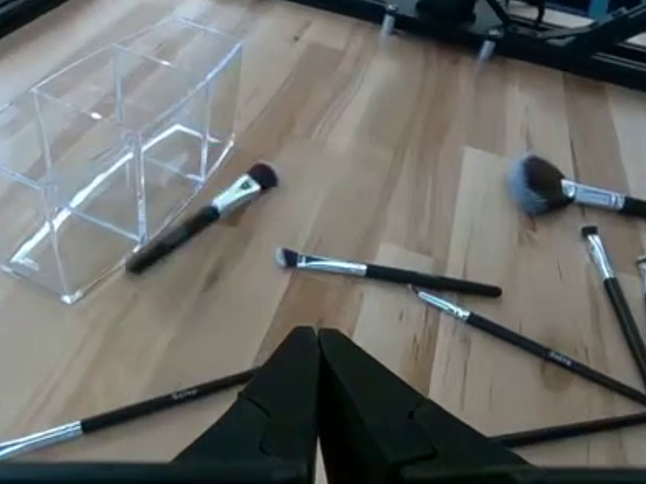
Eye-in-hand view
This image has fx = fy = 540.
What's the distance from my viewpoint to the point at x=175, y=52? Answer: 480 mm
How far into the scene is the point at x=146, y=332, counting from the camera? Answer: 265 mm
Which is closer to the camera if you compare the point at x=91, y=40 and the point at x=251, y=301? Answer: the point at x=251, y=301
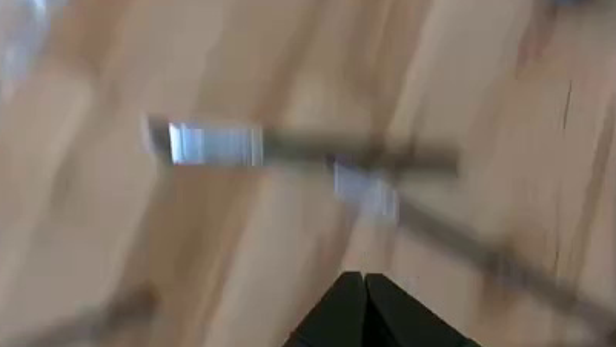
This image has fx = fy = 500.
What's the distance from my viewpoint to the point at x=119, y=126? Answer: 227 mm
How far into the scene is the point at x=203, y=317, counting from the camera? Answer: 204 mm
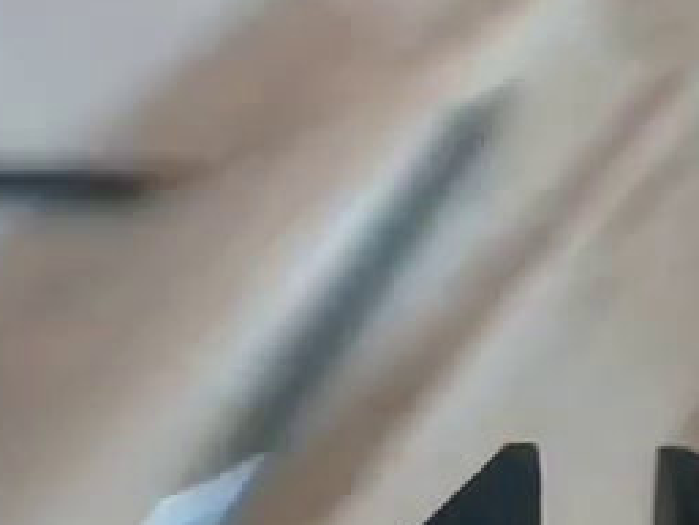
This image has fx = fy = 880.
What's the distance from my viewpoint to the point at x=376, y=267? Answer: 196 mm
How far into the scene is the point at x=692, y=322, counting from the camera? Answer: 211 mm
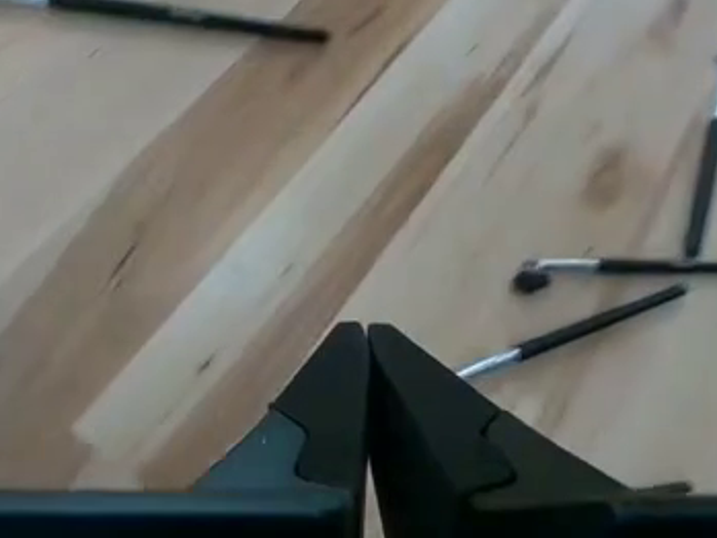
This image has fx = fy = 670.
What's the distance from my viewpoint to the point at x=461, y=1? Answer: 297 mm
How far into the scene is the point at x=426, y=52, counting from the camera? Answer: 281 mm
